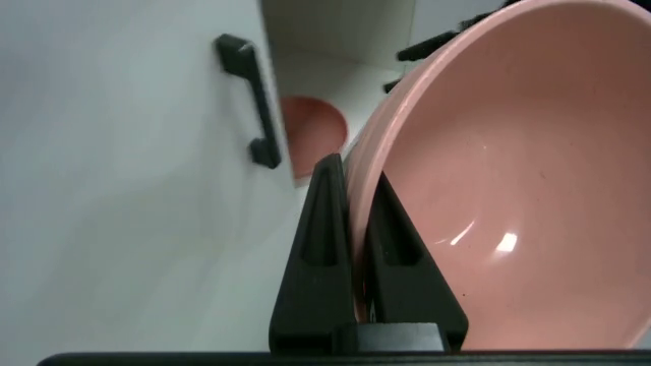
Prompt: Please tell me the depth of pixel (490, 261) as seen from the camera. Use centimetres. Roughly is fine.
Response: 16cm.

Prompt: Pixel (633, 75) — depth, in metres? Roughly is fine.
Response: 0.12m.

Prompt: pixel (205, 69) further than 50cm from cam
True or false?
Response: False.

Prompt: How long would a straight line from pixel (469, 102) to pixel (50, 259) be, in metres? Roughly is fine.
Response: 0.20m.

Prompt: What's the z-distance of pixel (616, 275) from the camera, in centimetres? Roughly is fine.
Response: 14cm.

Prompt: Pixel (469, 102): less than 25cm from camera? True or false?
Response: True.

